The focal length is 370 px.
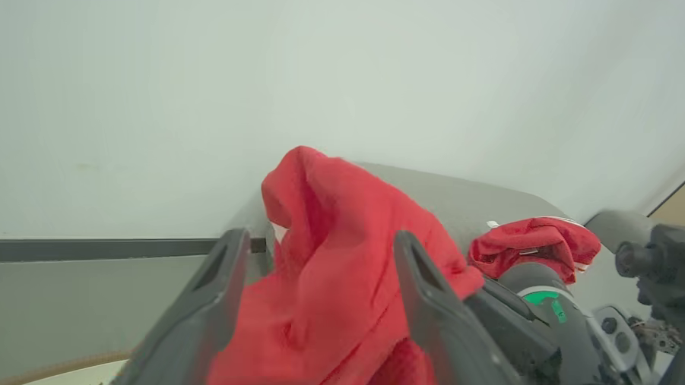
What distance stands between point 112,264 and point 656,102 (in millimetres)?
1853

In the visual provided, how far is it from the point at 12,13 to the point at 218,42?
24.1cm

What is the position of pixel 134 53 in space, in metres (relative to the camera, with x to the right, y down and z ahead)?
(-0.277, -0.187, 0.488)

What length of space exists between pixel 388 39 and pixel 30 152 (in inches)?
23.35

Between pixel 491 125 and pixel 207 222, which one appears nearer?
pixel 207 222

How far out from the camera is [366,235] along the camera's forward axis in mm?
159

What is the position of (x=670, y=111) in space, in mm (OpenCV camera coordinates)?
(1338, -331, 1556)

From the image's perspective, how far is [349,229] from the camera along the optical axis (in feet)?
0.537

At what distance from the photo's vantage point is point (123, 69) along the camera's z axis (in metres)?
0.491

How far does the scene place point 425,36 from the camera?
0.711 m

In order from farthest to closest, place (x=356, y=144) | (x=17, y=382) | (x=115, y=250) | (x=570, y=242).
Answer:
(x=356, y=144)
(x=115, y=250)
(x=570, y=242)
(x=17, y=382)

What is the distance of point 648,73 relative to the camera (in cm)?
124.6

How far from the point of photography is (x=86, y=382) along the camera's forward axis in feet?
1.277

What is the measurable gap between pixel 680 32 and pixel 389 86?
1078 millimetres

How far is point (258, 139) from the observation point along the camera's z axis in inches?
26.60

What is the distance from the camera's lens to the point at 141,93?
1.717 ft

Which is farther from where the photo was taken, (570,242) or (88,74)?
(570,242)
